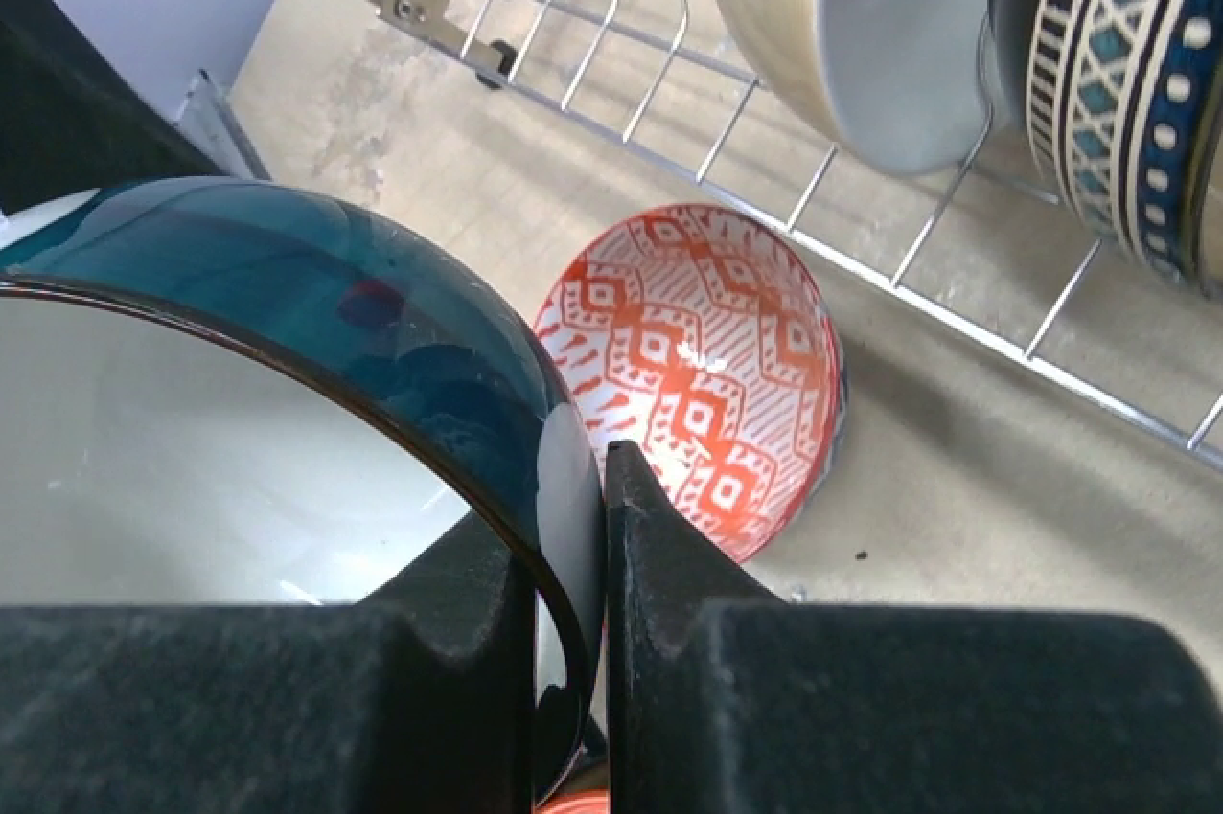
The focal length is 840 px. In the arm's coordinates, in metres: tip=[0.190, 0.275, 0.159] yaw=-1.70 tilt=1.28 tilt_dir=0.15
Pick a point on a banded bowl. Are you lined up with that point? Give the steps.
Banded bowl: pixel (1174, 69)
Where the gripper would land if it went straight down: (903, 516)
Error right in the image ≈ 0.095 m
Error up in the image ≈ 0.045 m
Image right, in the arm's axes = (cos(yaw), sin(yaw)) = (cos(-1.70), sin(-1.70)) = (-0.129, -0.992)
Image up, in the arm's axes = (-sin(yaw), cos(yaw)) = (0.992, -0.129)
Move = error right × image right + error up × image up = 0.095 × (-0.129, -0.992) + 0.045 × (0.992, -0.129) = (0.032, -0.100) m
New position = tip + move = (0.190, 0.275) + (0.032, -0.100) = (0.222, 0.175) m
Length of the move = √(0.032² + (-0.100)²) = 0.105 m
Lined up (within 0.02 m)? 0.105 ≥ 0.02, so no
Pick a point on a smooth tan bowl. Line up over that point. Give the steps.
Smooth tan bowl: pixel (846, 10)
Where the gripper would land if it went straight down: (903, 516)
Error right in the image ≈ 0.046 m, ignoring height (the point only appears left of the landing spot because of the viewpoint)
Error up in the image ≈ 0.085 m
Image right, in the arm's axes = (cos(yaw), sin(yaw)) = (cos(-1.70), sin(-1.70)) = (-0.129, -0.992)
Image up, in the arm's axes = (-sin(yaw), cos(yaw)) = (0.992, -0.129)
Move = error right × image right + error up × image up = 0.046 × (-0.129, -0.992) + 0.085 × (0.992, -0.129) = (0.078, -0.057) m
New position = tip + move = (0.190, 0.275) + (0.078, -0.057) = (0.268, 0.218) m
Length of the move = √(0.078² + (-0.057)²) = 0.097 m
Lined up before moving (within 0.02 m)? 0.097 ≥ 0.02, so no
